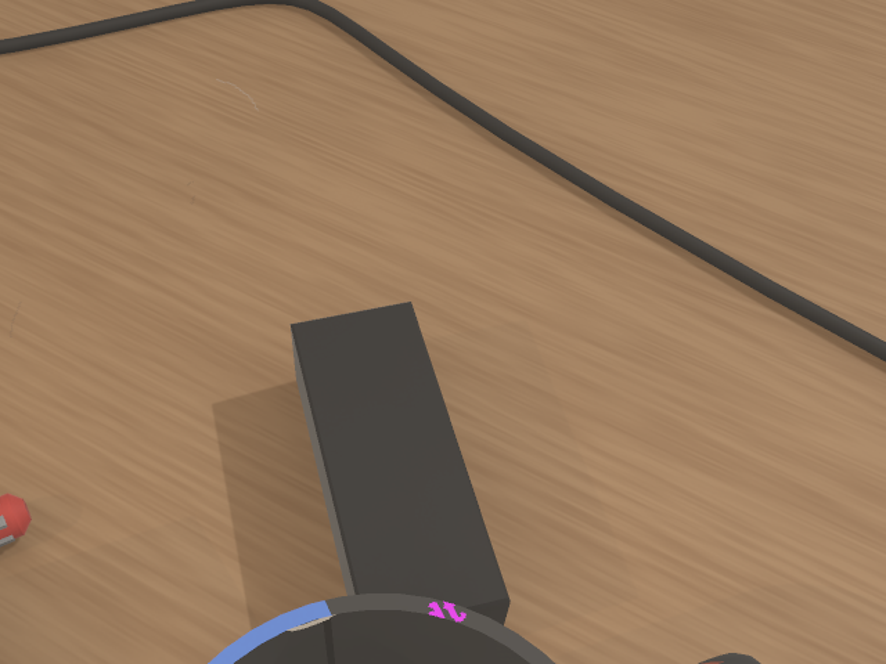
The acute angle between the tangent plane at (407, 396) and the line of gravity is 90°.
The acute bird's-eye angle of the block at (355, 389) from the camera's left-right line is 74°.
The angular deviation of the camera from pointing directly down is 36°.
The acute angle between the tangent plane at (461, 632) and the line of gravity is 1°.
